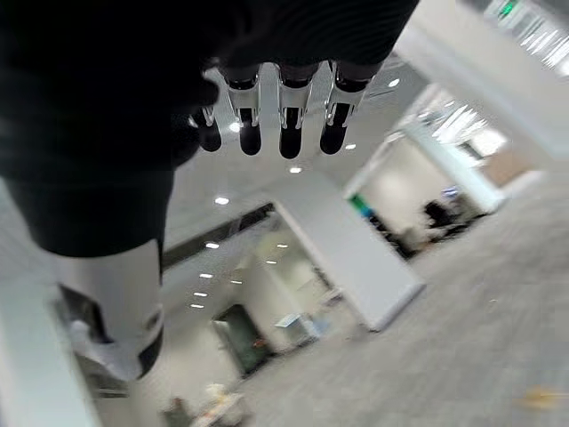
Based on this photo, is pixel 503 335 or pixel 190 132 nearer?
pixel 190 132

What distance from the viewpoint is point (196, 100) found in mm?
66

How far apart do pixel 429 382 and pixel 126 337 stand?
1664 mm

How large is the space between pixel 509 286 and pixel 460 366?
61.9 centimetres

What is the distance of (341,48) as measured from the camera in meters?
0.079

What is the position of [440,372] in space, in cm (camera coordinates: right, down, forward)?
(83.6, 71.4, 136.6)

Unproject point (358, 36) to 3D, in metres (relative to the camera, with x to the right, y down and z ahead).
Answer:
(0.025, -0.052, 0.077)

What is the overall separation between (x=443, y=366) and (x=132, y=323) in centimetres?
171.2

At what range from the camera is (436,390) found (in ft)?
4.163

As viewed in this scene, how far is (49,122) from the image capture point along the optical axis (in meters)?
0.053

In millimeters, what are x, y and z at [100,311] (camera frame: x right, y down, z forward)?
(-58, 30, 97)

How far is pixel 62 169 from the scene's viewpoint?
0.193 ft

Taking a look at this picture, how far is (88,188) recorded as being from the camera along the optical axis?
0.063 meters

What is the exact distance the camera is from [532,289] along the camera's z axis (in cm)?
138.4

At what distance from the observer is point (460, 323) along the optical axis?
5.338 feet

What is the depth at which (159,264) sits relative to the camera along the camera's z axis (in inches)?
4.06

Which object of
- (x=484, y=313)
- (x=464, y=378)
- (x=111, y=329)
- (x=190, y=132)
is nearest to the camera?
(x=190, y=132)

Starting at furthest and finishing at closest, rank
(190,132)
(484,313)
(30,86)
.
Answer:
(484,313), (190,132), (30,86)

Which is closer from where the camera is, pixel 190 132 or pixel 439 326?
pixel 190 132

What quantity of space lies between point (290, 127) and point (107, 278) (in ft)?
0.465

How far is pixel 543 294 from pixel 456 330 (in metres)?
0.457

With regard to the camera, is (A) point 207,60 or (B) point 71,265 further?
(B) point 71,265
